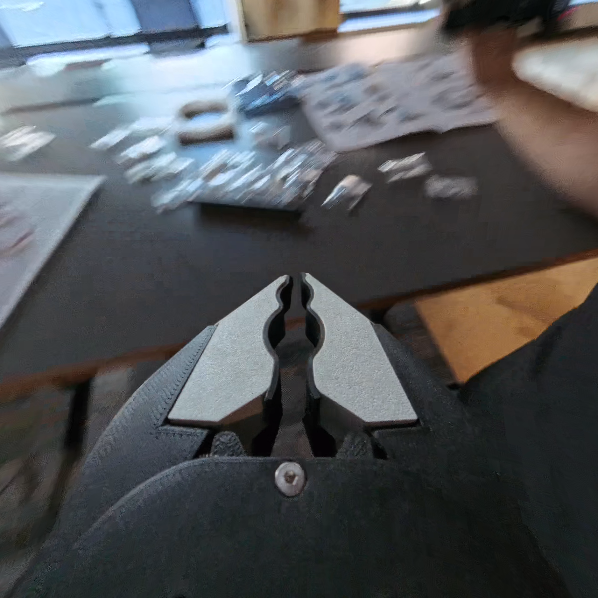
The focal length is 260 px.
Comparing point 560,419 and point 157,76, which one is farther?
point 157,76

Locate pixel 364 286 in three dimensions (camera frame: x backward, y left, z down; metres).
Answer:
(-0.300, -0.077, -0.014)

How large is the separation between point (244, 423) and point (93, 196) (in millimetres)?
466

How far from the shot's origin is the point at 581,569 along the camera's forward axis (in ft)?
0.537

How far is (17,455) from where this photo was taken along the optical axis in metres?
1.112

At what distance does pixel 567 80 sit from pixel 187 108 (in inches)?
175.52

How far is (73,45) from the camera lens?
8.118ft

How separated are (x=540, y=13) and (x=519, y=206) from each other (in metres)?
0.205

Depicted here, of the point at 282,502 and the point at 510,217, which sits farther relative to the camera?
the point at 510,217

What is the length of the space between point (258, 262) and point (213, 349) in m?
0.242

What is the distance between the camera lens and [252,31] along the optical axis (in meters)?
2.285

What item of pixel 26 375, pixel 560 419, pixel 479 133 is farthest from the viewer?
pixel 479 133

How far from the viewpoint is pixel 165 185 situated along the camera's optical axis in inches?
15.45

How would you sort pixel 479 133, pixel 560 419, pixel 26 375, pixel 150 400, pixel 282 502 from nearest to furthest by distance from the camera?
pixel 282 502, pixel 150 400, pixel 560 419, pixel 26 375, pixel 479 133

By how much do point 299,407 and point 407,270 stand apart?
3.453ft

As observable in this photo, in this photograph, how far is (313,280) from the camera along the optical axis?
0.125 m

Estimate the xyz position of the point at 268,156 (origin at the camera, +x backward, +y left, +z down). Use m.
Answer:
(-0.428, 0.051, -0.237)

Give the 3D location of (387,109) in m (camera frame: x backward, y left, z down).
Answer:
(-0.483, -0.166, -0.355)

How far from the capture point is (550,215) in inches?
13.89

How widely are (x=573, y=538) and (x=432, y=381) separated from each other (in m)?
0.221

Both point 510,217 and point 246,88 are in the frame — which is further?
point 246,88

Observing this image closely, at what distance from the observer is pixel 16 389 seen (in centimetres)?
25.5

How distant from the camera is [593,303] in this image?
0.224 metres
